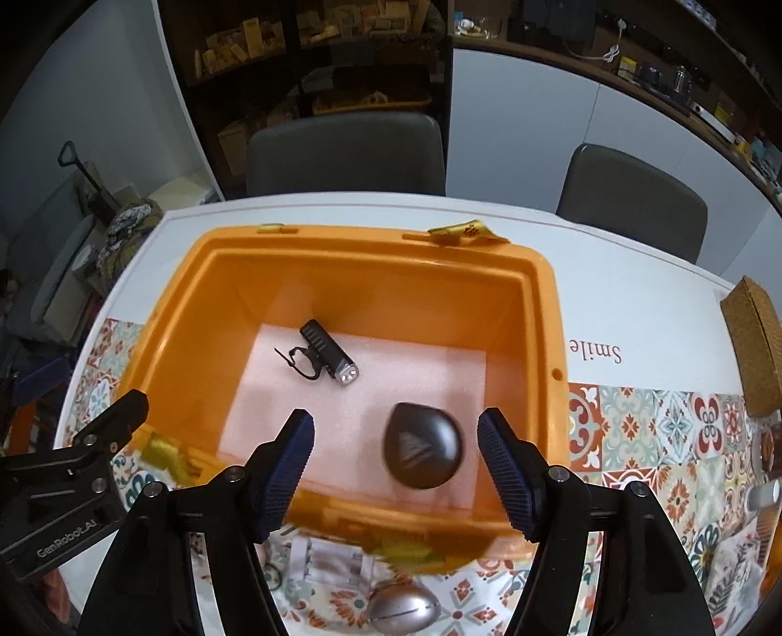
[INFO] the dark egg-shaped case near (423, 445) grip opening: 0.06 m
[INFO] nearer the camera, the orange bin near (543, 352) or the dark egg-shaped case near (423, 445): The orange bin
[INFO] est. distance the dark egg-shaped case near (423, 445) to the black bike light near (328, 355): 0.13 m
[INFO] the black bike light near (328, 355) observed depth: 0.27 m
